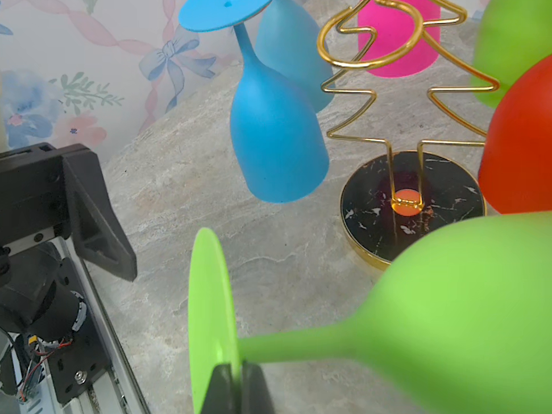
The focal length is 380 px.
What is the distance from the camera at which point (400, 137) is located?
545mm

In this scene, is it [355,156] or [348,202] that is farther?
[355,156]

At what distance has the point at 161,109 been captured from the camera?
78.4 cm

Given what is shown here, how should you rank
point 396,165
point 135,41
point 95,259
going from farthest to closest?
point 135,41
point 396,165
point 95,259

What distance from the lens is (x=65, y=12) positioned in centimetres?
57.2

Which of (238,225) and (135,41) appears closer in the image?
(238,225)

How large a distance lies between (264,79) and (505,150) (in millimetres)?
171

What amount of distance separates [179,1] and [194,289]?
700 millimetres

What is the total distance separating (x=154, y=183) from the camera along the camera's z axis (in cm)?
62.7

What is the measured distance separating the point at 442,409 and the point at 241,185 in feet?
1.504

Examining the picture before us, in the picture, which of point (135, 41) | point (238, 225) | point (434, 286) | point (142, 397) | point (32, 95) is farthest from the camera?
point (135, 41)

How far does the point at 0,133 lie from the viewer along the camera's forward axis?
189 millimetres

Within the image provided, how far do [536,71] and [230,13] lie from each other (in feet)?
0.621

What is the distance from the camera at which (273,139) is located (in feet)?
0.997

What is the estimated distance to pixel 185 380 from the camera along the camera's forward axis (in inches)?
16.98

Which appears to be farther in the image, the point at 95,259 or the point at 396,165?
the point at 396,165

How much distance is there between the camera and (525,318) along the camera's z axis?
129 millimetres

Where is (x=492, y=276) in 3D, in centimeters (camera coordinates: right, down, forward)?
(7.0, 2.1, 13.7)

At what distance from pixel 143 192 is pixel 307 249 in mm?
302

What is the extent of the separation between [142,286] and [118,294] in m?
0.036

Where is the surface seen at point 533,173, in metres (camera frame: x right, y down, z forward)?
(0.161, -0.021, 0.258)

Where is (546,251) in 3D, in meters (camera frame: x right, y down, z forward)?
(0.090, 0.013, 0.142)

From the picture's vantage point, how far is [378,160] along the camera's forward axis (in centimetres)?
50.7
